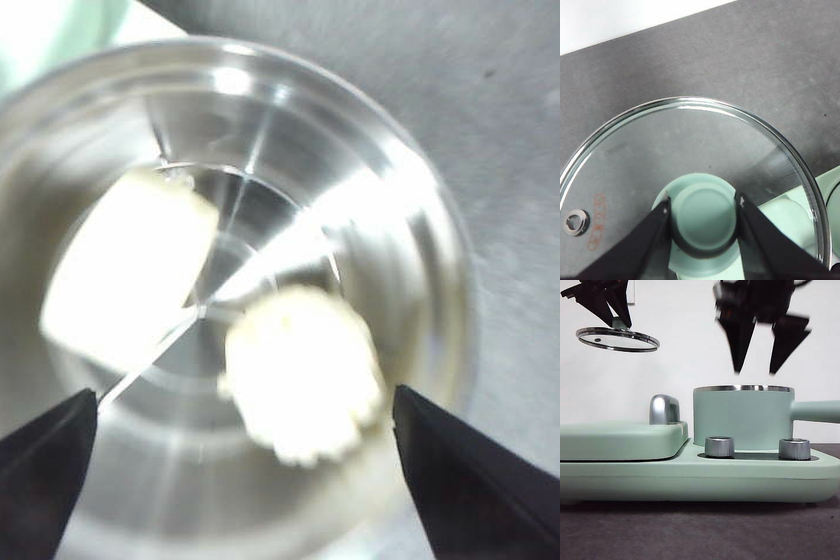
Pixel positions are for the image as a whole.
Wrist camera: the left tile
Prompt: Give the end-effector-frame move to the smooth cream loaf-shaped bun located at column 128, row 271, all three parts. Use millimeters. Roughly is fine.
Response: 35 to the left / 19 up / 39 forward

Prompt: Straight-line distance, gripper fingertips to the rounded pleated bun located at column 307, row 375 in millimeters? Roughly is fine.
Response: 47

